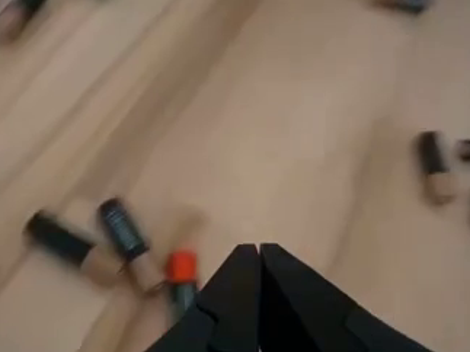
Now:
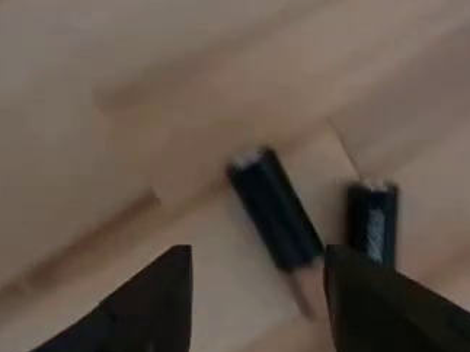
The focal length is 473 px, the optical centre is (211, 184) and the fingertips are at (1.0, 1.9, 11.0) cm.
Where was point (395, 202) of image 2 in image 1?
[123, 205]
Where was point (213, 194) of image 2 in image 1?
[29, 252]
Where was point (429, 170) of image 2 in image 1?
[151, 188]
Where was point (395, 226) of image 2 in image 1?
[133, 220]
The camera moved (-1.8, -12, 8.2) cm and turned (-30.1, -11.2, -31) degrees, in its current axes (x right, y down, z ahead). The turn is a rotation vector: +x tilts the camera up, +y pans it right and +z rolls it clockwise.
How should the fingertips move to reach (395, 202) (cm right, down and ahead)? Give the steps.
Match in image 1: (123, 205)
Lens distortion: small
Without the rotation = (123, 205) rotated by (30.1, 11.2, 31) degrees = (283, -79)
Parallax in y = -79 − 202 = -281 px
Pixels from centre = -79 − 184 = -263 px
Depth = (focal length × move down − pixels from centre × move ahead) ÷ parallax = (473 × (-12) − (-263) × 8.2) ÷ (-281) = (-5676 − (-2156.6)) ÷ (-281) = -3519.4 ÷ (-281) = 12.5 cm
Right of the camera = (x − centre x) × depth ÷ focal length = (395 − 211) × 12.5 ÷ 473 = 4.9 cm
Down from the camera = (y − centre y) × depth ÷ focal length = (202 − 184) × 12.5 ÷ 473 = 0.5 cm
Offset = (right, down, depth) − fingertips = (4.9, 0.5, 12.5) − (1.0, 1.9, 11.0) = (3.9, -1.4, 1.5) cm
Would the fingertips close on that exact spot? no
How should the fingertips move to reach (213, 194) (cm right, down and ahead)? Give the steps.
Match in image 1: (29, 252)
Lens distortion: small
Without the rotation = (29, 252) rotated by (30.1, 11.2, 31) degrees = (173, -80)
Parallax in y = -80 − 194 = -274 px
Pixels from centre = -80 − 184 = -264 px
Depth = (focal length × move down − pixels from centre × move ahead) ÷ parallax = (473 × (-12) − (-264) × 8.2) ÷ (-274) = (-5676 − (-2164.8)) ÷ (-274) = -3511.2 ÷ (-274) = 12.8 cm
Right of the camera = (x − centre x) × depth ÷ focal length = (213 − 211) × 12.8 ÷ 473 = 0.1 cm
Down from the camera = (y − centre y) × depth ÷ focal length = (194 − 184) × 12.8 ÷ 473 = 0.3 cm
Offset = (right, down, depth) − fingertips = (0.1, 0.3, 12.8) − (1.0, 1.9, 11.0) = (-0.9, -1.6, 1.8) cm
Would the fingertips close on that exact spot? no
